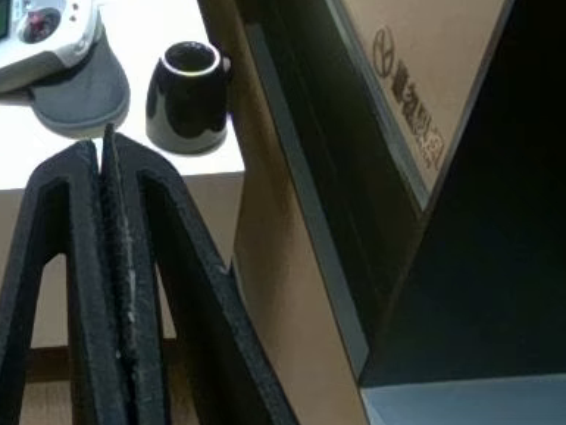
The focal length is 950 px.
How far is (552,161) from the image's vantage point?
0.755 metres

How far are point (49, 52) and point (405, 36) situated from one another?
40.3 cm

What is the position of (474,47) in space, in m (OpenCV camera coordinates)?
(0.120, -0.111, 0.684)

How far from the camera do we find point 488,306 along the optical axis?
86.4 centimetres

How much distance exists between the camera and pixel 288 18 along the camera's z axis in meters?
1.158

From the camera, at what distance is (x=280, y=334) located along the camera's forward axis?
1.153 meters

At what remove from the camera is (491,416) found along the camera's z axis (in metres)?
0.898

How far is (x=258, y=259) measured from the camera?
4.052ft

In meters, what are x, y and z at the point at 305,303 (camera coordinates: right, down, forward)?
(0.016, 0.095, 1.052)

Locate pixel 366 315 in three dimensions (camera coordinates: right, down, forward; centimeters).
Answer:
(6.9, 9.3, 92.6)

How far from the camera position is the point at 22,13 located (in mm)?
1040

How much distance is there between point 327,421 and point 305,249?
0.178 m

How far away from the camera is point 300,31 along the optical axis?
109.8 centimetres

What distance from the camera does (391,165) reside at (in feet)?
2.858
